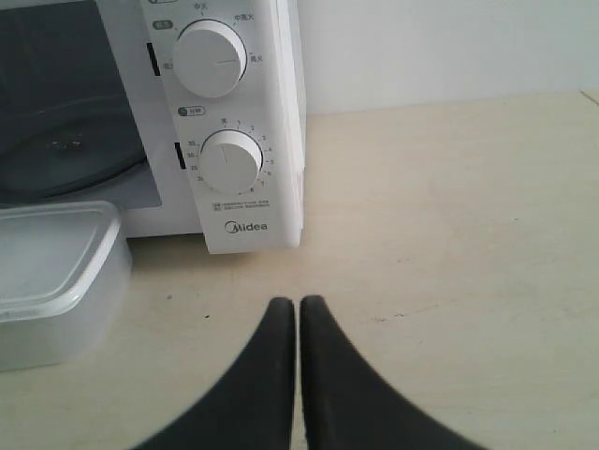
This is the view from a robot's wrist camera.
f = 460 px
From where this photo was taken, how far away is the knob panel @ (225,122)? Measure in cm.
33.9 cm
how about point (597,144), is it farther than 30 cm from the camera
yes
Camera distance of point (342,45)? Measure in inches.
24.4 in
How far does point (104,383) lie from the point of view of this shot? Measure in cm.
31.6 cm
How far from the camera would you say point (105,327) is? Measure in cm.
35.8 cm
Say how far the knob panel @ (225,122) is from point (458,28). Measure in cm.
41.0 cm
